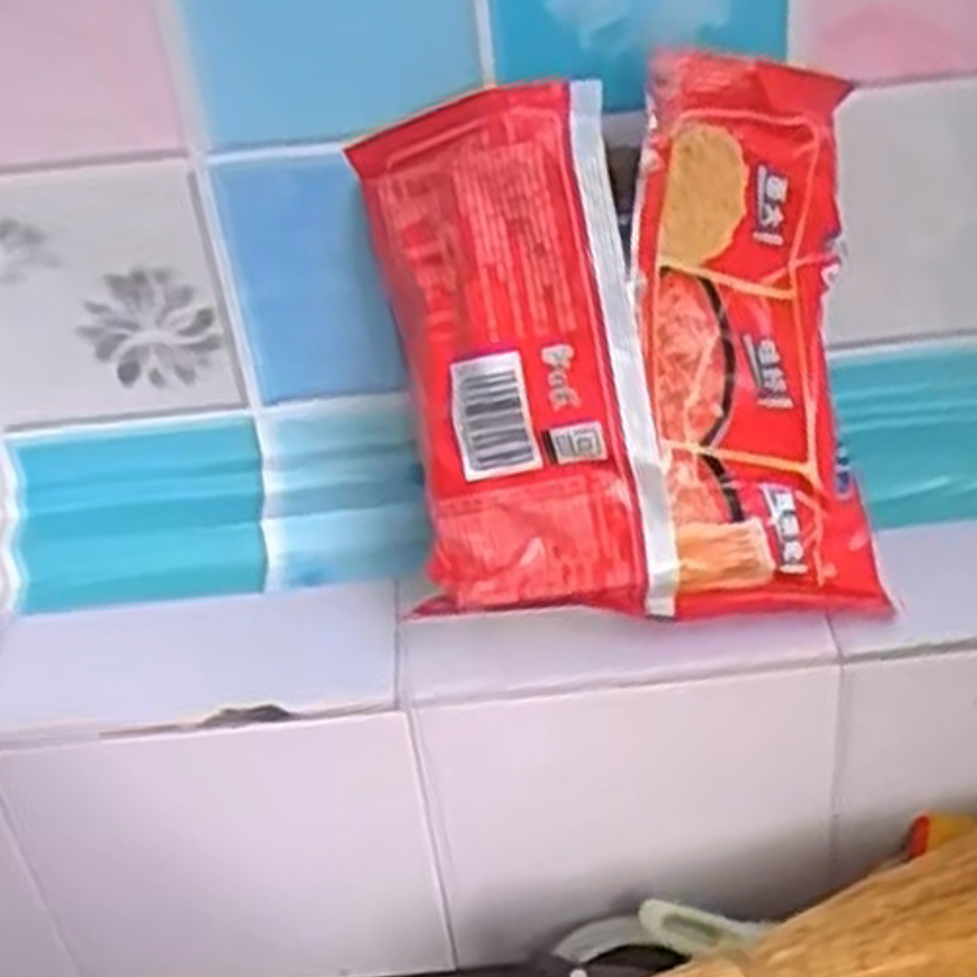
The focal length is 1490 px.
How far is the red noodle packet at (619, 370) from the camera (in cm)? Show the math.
Opposite edges: (662, 54), (662, 617)
Actual size ≈ 18.9 cm
Apparent size = 617 - 54 = 563 px
Distance = focal length × actual size / apparent size = 1490 × 18.9 / 563 = 50.0 cm
